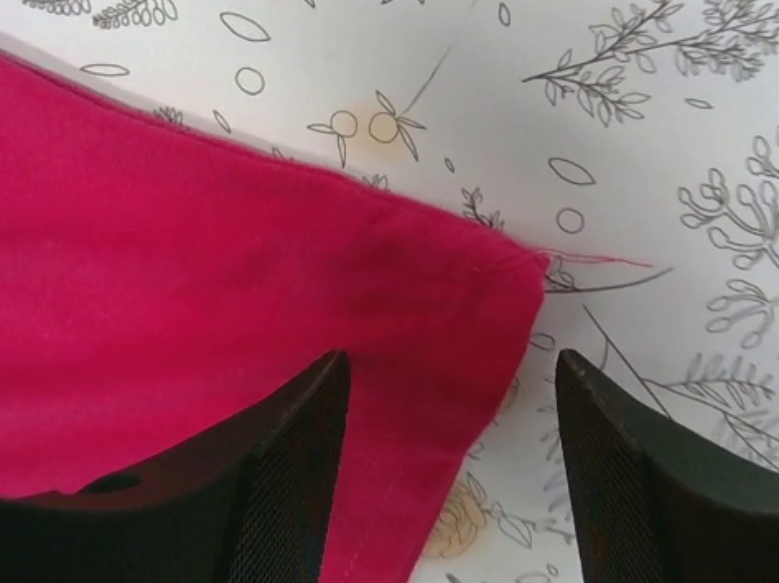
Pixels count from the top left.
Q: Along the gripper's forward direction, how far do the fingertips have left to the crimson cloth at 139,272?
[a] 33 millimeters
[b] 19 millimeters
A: b
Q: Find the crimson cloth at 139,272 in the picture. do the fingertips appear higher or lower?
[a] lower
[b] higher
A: a
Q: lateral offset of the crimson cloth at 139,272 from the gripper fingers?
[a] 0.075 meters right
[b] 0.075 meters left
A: b
